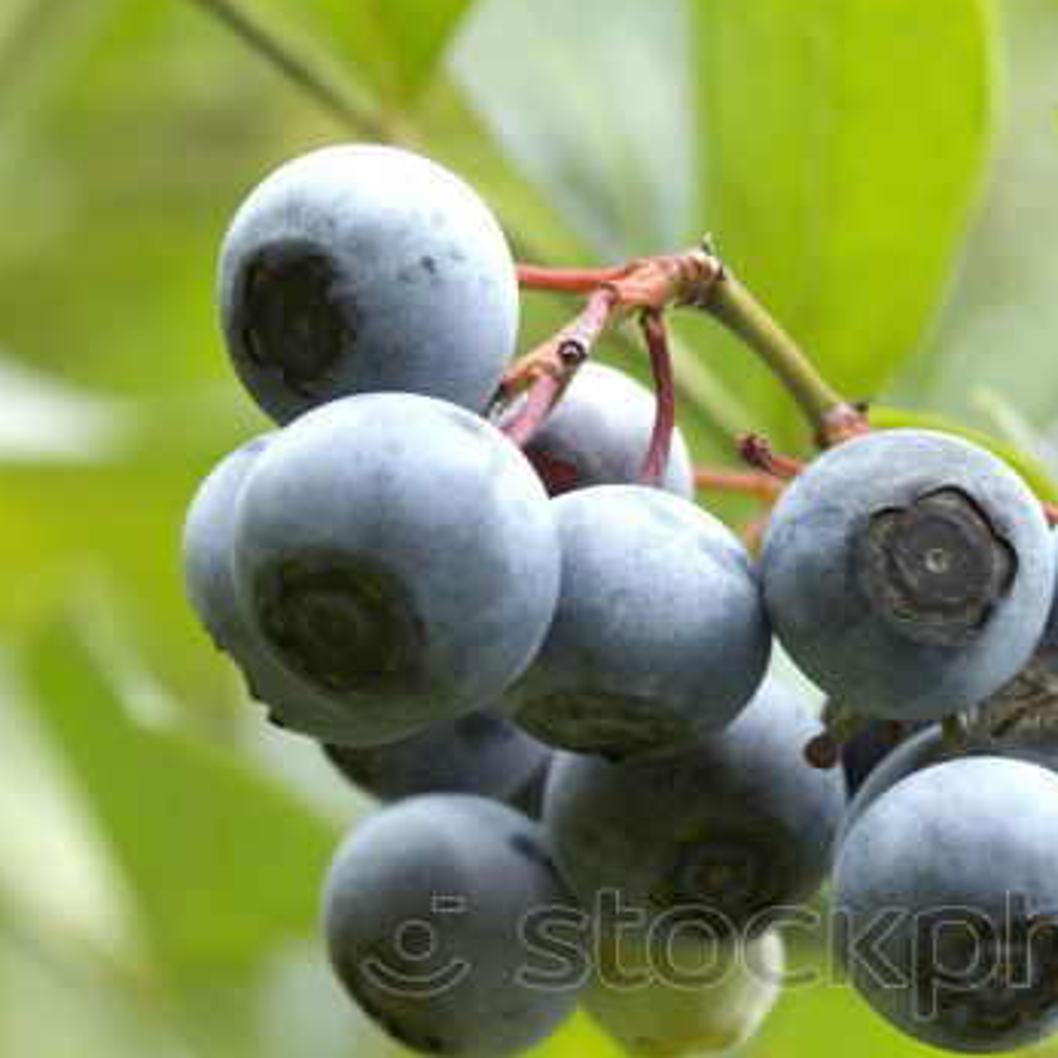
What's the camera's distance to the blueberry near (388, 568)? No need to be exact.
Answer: around 8 in
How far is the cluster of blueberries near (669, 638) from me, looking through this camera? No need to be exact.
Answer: around 8 in
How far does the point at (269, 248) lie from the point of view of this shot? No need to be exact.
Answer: around 8 in
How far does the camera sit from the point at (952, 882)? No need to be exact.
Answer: around 8 in
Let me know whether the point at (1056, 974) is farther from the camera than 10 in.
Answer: no
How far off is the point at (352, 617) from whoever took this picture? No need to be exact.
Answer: around 8 in
